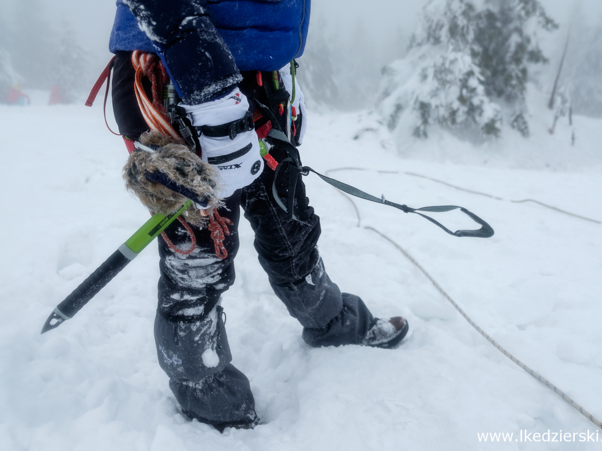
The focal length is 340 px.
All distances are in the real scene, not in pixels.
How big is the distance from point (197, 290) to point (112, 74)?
29.7 inches

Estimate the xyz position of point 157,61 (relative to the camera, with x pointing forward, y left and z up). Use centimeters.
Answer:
(98, 41, 47)

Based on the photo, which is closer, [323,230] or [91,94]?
[91,94]

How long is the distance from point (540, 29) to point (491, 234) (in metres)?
15.2

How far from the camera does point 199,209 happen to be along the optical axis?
101 cm

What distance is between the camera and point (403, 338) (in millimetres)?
1720

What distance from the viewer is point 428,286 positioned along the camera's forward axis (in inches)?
85.1

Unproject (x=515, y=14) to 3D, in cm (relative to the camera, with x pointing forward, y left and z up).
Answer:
(1196, -764, 750)

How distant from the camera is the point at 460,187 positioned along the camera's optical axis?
14.2 feet

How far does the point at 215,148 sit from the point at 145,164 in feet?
0.64

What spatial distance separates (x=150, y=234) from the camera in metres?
1.00

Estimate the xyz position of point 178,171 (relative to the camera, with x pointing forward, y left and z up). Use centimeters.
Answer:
(87, 31, 14)

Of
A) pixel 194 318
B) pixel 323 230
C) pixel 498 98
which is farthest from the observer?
pixel 498 98

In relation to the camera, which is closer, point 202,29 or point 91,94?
point 202,29

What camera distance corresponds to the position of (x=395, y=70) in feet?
47.7

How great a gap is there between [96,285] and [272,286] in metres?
0.74

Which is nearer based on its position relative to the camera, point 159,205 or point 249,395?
point 159,205

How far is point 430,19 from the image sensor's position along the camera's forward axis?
12818mm

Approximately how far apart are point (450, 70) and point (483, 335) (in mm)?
12281

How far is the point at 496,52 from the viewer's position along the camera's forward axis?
12512mm

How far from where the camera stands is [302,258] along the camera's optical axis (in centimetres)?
144

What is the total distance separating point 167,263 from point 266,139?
55 cm

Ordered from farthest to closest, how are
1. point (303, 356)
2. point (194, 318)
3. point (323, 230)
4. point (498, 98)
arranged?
1. point (498, 98)
2. point (323, 230)
3. point (303, 356)
4. point (194, 318)
